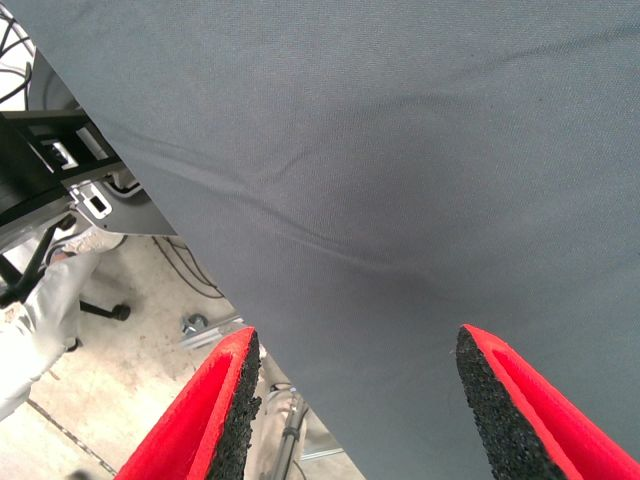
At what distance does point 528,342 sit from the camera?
0.237m

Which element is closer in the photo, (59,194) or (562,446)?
(562,446)

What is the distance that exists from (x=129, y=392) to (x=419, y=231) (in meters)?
2.036

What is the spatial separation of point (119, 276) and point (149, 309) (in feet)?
0.578

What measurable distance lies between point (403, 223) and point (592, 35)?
0.383 feet

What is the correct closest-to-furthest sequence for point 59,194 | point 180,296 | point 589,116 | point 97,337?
point 589,116
point 59,194
point 180,296
point 97,337

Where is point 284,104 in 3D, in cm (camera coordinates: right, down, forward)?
(-1.9, -7.3, 19.7)

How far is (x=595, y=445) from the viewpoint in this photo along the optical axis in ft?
0.203

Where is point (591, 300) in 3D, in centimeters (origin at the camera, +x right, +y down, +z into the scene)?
(15.4, 3.1, 21.8)

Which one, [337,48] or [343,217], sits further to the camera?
[343,217]

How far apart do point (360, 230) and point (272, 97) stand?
8.6 cm

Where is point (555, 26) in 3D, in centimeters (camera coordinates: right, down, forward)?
(10.0, -9.4, 16.3)

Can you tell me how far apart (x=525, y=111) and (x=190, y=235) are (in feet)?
0.649

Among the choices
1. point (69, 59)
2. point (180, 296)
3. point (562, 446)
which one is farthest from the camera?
point (180, 296)

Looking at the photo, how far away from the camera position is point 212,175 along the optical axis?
221 mm

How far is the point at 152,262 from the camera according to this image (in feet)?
4.749

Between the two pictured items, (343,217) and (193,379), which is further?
(343,217)

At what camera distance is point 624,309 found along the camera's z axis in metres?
0.217

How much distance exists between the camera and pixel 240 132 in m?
0.207

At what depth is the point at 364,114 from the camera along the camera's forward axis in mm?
192

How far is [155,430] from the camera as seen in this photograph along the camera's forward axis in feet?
0.213

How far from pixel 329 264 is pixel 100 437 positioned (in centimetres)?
241.8

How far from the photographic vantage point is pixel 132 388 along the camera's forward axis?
1828 millimetres
